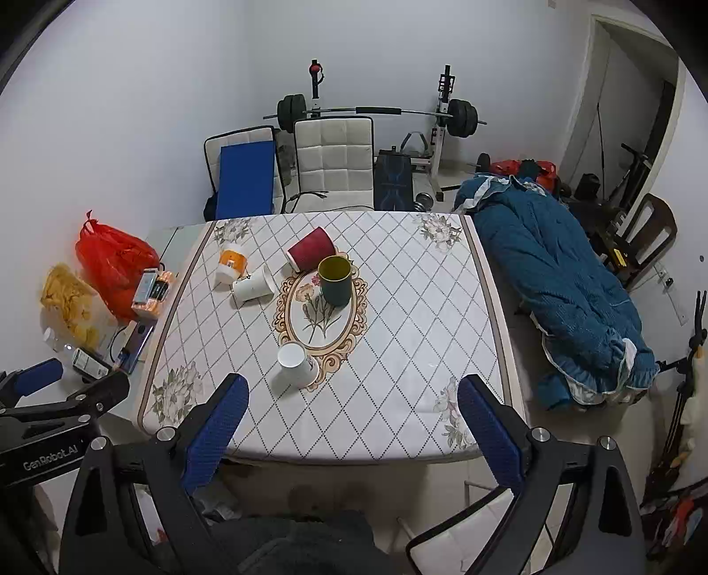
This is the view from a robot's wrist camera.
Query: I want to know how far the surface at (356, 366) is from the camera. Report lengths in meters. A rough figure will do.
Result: around 0.55 m
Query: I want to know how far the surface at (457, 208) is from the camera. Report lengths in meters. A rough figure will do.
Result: around 1.81 m
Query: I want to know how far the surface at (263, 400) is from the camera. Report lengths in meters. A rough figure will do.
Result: around 0.50 m
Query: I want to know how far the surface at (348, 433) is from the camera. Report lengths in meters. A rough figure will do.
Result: around 0.47 m
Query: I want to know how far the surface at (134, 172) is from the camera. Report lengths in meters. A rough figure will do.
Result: around 0.68 m
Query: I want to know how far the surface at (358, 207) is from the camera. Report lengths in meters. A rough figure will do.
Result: around 1.32 m
